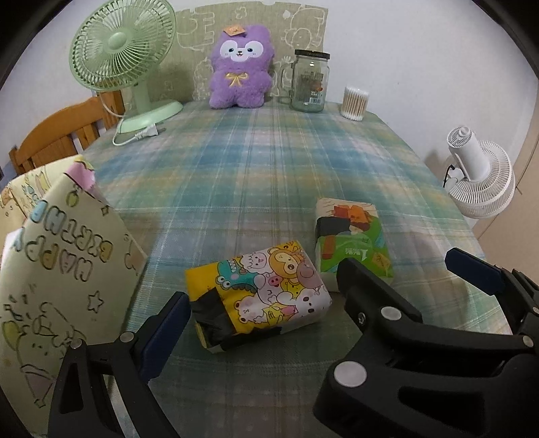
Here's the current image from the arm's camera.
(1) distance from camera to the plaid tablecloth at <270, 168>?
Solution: 8.8 inches.
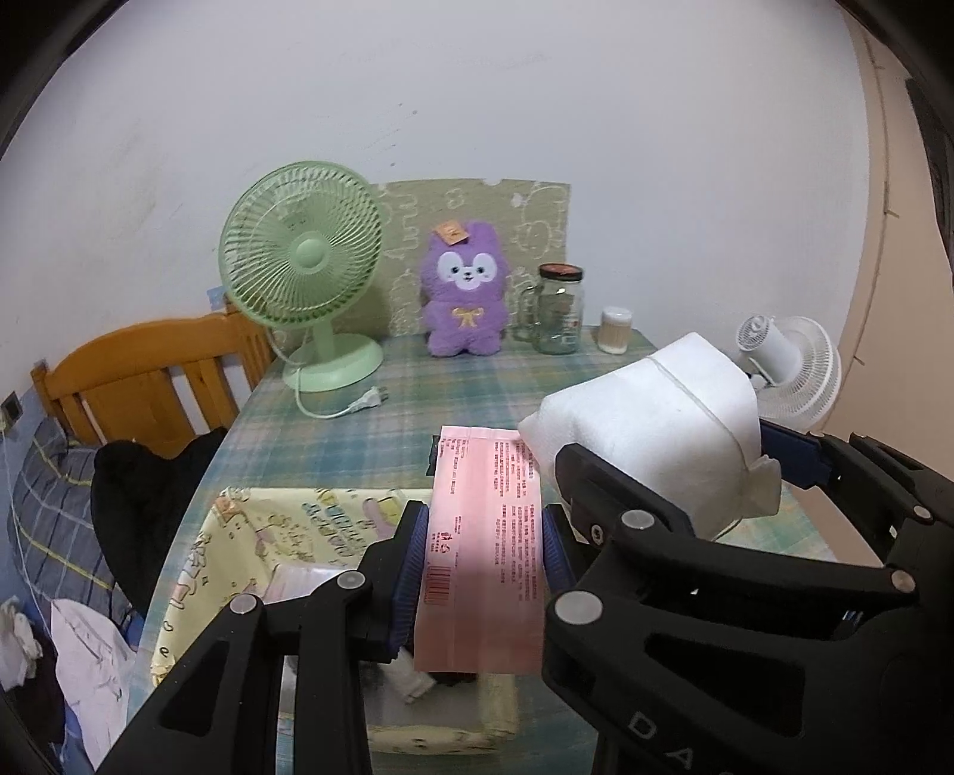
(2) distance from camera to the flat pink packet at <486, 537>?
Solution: 4.4 inches.
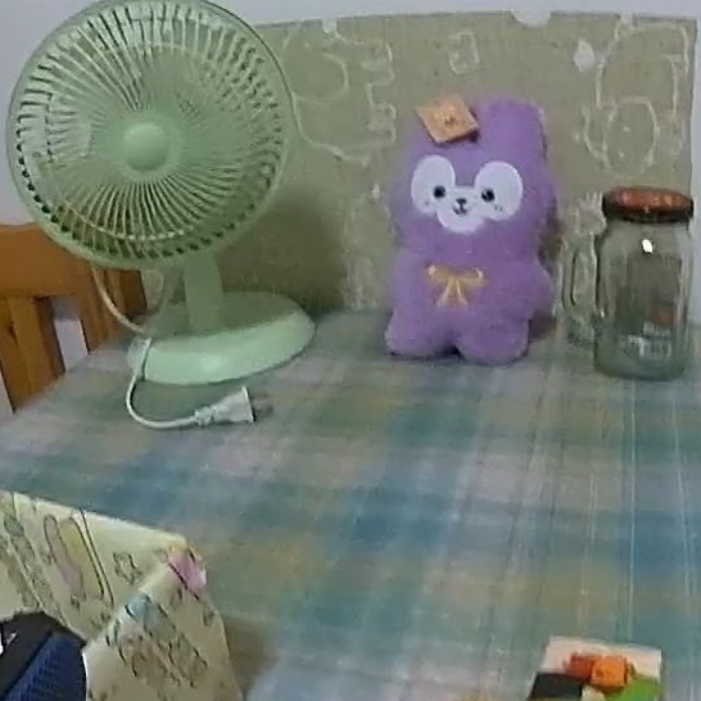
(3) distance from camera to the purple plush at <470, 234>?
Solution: 24.0 inches.
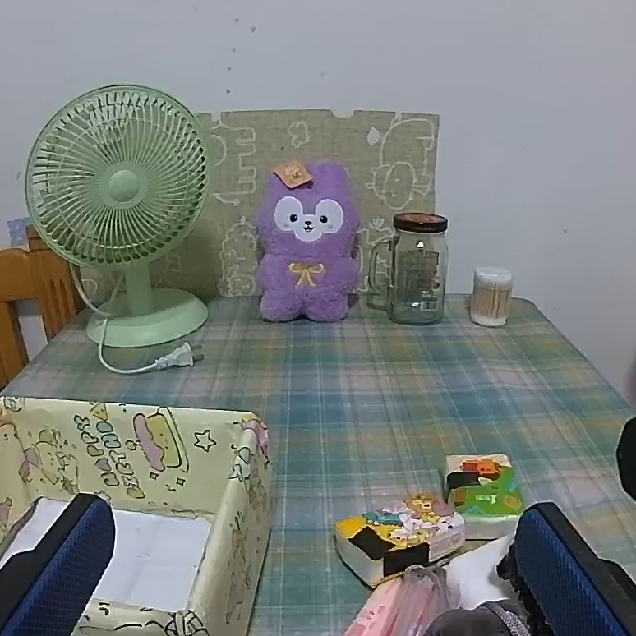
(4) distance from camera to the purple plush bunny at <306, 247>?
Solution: 25.3 inches.
